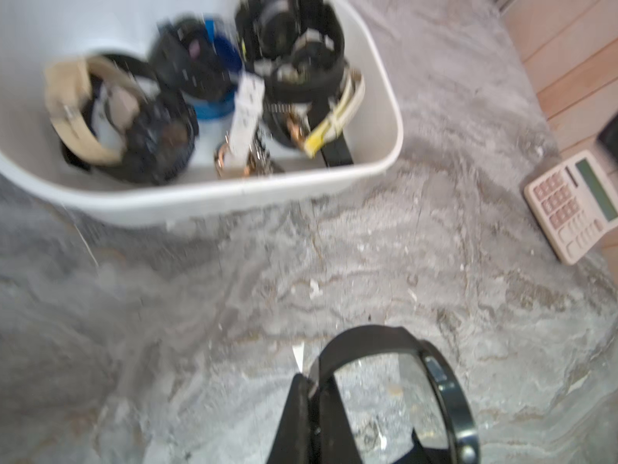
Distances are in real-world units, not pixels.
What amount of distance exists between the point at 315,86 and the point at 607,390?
0.49m

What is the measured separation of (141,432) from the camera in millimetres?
151

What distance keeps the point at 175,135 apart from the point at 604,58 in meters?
0.66

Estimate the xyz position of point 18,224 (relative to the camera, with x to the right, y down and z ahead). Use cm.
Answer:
(-17.0, -0.4, 15.7)

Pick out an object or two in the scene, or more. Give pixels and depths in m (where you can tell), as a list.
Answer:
- watch (394, 362)
- pink calculator (574, 205): 0.361 m
- storage box (233, 196): 0.149 m

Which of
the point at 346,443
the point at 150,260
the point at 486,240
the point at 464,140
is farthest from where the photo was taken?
the point at 464,140

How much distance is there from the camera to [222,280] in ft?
0.62

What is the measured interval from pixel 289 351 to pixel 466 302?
7.73 inches

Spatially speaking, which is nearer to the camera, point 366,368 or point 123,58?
point 123,58

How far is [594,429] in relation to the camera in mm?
285

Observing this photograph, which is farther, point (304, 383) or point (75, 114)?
point (75, 114)

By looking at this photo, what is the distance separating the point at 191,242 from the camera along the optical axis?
0.19m

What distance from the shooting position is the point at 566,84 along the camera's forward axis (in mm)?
460

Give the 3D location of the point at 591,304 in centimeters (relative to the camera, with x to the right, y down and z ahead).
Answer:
(40.1, 9.5, 35.2)

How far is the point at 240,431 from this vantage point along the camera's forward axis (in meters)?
0.17

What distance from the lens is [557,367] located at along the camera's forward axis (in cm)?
29.1

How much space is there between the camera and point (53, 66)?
5.12 inches

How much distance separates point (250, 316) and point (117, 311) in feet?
0.27
